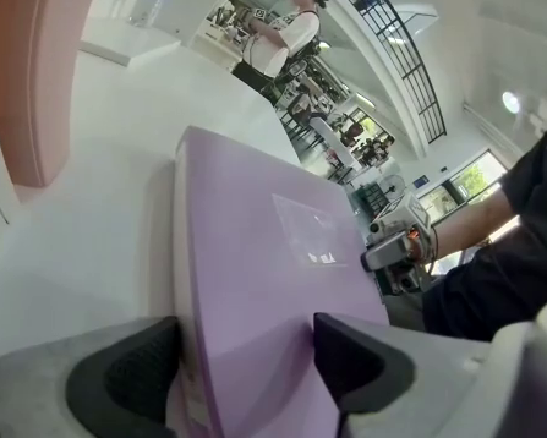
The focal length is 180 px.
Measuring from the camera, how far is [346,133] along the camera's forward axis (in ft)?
10.859

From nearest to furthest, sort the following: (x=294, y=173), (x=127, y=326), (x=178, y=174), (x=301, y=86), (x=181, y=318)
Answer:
(x=127, y=326)
(x=181, y=318)
(x=178, y=174)
(x=294, y=173)
(x=301, y=86)

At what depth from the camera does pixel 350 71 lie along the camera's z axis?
3.950m

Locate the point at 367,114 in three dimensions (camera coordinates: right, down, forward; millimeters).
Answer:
(2664, -2902, 4633)

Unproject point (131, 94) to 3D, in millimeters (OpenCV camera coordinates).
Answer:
(-165, -155, 163)

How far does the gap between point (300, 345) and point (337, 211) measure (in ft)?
0.380

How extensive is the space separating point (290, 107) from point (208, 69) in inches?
116.67

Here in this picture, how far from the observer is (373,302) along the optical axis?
0.147 metres

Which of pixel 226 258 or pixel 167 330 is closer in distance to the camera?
pixel 167 330

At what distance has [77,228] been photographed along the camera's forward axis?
7.5 cm

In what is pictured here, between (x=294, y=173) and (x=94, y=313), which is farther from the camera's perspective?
(x=294, y=173)

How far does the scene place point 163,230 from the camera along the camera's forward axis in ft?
0.388

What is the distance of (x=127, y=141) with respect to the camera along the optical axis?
0.131 m

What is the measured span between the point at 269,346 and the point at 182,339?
0.043 m

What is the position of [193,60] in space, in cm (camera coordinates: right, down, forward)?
(-20.3, -44.2, 39.5)

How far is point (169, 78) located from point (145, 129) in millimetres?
180

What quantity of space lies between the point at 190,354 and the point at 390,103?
5925 millimetres

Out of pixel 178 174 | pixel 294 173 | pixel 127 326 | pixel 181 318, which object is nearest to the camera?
pixel 127 326

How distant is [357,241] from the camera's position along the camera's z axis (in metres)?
0.168

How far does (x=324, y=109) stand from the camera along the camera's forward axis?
12.883 ft

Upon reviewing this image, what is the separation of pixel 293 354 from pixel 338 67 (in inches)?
233.47

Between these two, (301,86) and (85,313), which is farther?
(301,86)

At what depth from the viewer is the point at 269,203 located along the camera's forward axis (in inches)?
4.77
